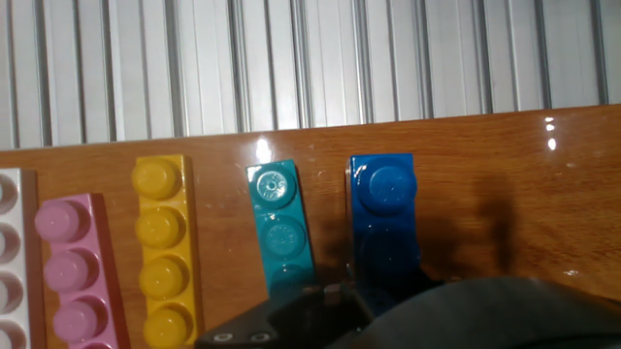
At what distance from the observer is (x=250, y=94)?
31.8cm

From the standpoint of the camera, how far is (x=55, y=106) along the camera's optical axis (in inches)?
12.25

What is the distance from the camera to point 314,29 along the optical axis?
1.055 feet

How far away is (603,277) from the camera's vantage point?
32.5 centimetres

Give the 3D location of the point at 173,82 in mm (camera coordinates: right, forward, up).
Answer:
(-103, 315, 67)

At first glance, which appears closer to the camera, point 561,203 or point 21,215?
point 21,215

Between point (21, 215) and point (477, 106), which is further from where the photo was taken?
point (477, 106)

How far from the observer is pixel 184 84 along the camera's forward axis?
12.42 inches

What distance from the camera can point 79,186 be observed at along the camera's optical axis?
1.009 ft

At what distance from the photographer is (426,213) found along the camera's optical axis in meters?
0.319

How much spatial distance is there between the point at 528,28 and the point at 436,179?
134 millimetres

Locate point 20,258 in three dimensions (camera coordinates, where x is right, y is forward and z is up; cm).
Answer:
(-19.2, 28.5, -5.3)

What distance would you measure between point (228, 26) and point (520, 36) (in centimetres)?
21.7

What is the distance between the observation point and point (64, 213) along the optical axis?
0.269 m

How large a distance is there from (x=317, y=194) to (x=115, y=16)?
0.630 ft

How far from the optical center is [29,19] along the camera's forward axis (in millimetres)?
311

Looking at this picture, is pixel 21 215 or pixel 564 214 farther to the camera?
pixel 564 214

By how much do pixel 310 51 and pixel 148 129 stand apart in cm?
12.9

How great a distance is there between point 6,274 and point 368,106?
26.4cm

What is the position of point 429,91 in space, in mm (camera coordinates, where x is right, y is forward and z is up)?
(83, 325, 63)

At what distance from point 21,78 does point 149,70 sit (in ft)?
0.293
